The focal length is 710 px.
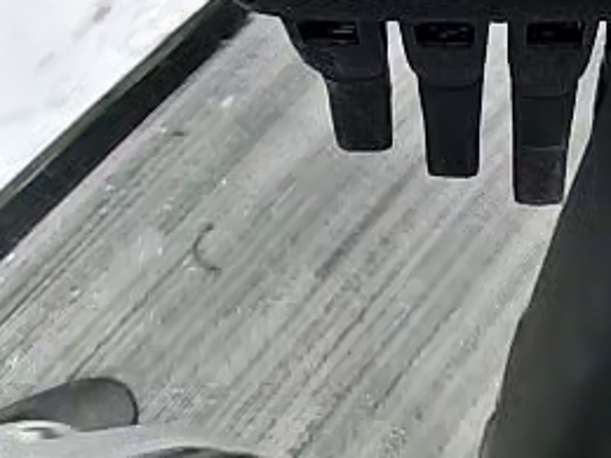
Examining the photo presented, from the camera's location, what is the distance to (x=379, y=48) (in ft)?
0.46

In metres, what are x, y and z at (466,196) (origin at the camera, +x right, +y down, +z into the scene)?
(0.138, -0.028, 0.622)

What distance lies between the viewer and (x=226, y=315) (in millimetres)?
629

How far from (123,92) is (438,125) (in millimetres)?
511

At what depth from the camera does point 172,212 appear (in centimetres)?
64.3

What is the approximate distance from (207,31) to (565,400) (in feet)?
2.05

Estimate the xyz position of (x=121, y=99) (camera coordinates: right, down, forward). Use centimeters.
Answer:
(-14.5, -10.9, 65.1)

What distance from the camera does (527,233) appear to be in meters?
0.61

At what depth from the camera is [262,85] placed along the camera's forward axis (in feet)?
2.14

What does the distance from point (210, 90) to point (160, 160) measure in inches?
2.80

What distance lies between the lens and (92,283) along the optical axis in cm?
64.1

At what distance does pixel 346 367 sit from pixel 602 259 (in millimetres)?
561

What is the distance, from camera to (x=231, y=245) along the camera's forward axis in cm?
63.6

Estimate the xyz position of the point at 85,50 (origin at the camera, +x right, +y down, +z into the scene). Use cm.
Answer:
(-15.4, -13.3, 58.1)

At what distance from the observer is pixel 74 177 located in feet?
2.12

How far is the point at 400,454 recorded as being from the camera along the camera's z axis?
602 mm

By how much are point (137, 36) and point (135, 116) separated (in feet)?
0.23
